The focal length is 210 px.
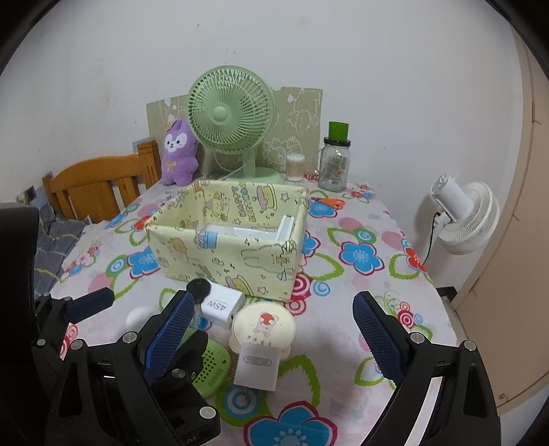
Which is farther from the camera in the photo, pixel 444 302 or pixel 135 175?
pixel 444 302

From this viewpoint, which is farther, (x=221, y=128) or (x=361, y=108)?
(x=361, y=108)

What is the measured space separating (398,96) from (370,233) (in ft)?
1.649

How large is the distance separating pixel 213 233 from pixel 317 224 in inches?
9.75

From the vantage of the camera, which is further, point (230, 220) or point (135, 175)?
point (135, 175)

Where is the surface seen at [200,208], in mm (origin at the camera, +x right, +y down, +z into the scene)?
(-130, -48, 362)

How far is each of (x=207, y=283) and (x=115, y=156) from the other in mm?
754

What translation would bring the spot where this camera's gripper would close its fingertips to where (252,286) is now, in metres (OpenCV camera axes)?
(-0.026, 0.026, 0.121)

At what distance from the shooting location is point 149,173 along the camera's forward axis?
0.648 metres

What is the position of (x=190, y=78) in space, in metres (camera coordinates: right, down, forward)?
(-0.260, -0.497, 0.498)

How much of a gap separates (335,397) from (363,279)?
7.06 inches

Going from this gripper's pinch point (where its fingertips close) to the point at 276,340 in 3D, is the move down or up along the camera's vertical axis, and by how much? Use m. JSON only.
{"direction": "down", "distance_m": 0.079}

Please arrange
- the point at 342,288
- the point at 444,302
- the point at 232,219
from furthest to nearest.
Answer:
the point at 444,302 → the point at 232,219 → the point at 342,288

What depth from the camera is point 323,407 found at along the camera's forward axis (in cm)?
15.1

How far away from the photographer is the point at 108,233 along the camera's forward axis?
391 mm

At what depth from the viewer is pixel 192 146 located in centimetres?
56.8

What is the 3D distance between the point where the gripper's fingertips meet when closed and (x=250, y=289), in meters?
0.131

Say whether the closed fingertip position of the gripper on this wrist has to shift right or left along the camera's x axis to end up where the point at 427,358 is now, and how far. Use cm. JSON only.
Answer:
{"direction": "right", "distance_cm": 5.4}

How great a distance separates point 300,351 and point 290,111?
615 mm

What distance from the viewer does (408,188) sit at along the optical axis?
661 millimetres

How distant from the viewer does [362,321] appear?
9.7cm

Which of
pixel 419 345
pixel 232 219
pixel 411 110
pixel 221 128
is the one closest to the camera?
pixel 419 345

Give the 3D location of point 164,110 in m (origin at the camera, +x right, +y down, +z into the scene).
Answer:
(-0.367, -0.422, 0.558)

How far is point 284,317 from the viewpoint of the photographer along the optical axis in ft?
0.773

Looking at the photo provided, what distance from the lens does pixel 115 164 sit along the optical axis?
629 millimetres

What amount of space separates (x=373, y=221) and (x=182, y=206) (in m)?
0.380

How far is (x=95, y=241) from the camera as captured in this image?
1.203ft
